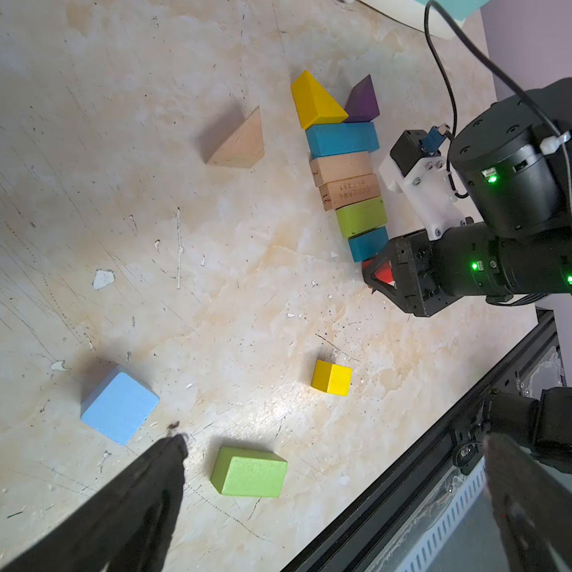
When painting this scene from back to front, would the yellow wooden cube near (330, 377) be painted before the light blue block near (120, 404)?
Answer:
yes
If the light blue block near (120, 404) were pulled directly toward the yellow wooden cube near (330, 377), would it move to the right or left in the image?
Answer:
right
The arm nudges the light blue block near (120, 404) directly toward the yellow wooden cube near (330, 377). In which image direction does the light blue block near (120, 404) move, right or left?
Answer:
right
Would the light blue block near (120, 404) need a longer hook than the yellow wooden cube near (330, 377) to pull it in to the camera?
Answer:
no
